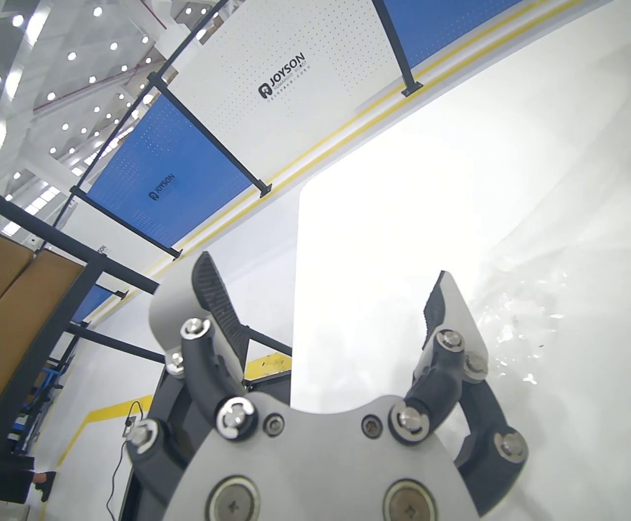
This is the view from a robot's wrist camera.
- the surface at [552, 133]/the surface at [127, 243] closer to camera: surface at [552, 133]
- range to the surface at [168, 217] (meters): 2.30
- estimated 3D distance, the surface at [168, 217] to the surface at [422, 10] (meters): 2.65
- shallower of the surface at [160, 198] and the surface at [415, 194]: surface at [415, 194]
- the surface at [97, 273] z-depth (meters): 0.37
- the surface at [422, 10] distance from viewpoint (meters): 1.38
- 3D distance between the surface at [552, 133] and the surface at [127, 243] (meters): 3.29
